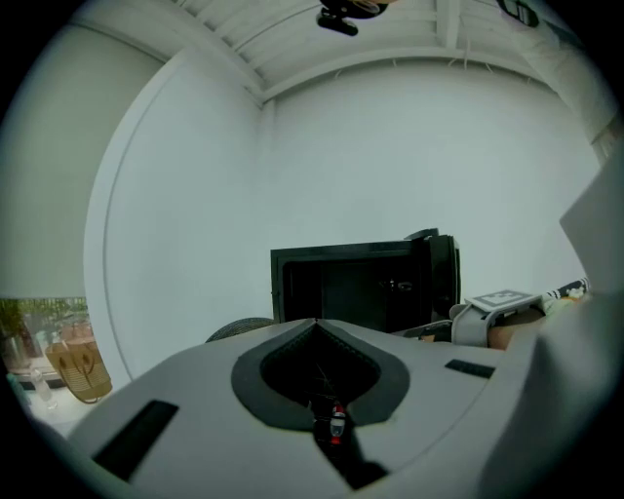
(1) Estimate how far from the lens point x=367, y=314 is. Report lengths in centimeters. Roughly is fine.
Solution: 55 cm
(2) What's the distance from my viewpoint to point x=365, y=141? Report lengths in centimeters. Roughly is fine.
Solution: 85 cm
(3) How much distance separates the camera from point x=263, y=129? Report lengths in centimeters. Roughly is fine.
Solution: 115 cm
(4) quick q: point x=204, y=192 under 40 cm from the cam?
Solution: nope
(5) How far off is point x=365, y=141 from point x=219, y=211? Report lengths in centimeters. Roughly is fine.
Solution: 107 cm
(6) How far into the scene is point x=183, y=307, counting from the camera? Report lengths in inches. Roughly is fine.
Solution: 23 in
